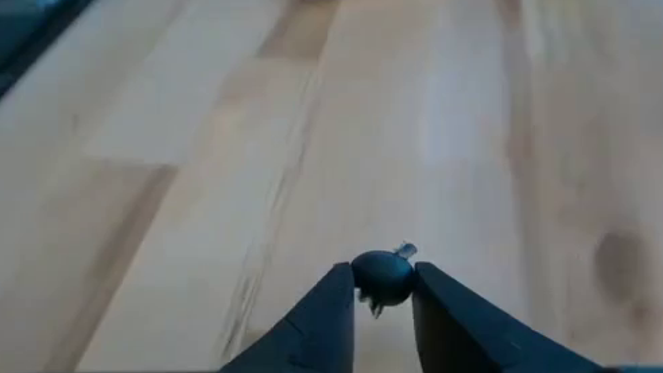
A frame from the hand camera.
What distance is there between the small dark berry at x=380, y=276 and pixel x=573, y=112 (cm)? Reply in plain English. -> It's about 12.5 centimetres.
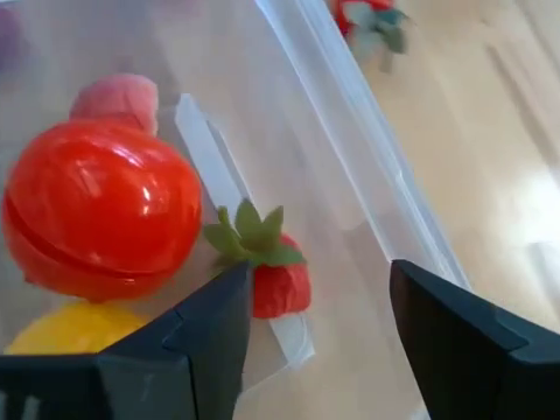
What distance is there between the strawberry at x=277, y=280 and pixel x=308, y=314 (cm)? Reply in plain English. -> It's about 2.5 centimetres.
